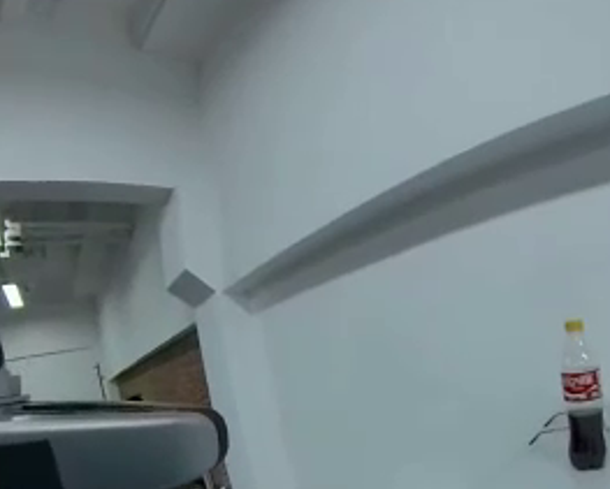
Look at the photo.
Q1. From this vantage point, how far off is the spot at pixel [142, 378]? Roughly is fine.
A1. From the lens, the spot at pixel [142, 378] is about 447 cm away.

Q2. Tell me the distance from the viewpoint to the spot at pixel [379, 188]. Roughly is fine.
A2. The range from the camera to the spot at pixel [379, 188] is 126 cm.

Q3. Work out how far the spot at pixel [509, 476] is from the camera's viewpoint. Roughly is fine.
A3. The photo places the spot at pixel [509, 476] at a depth of 44 cm.

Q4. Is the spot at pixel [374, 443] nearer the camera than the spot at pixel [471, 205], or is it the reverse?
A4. The spot at pixel [374, 443] and the spot at pixel [471, 205] differ in depth, and the closer of them is the spot at pixel [471, 205].

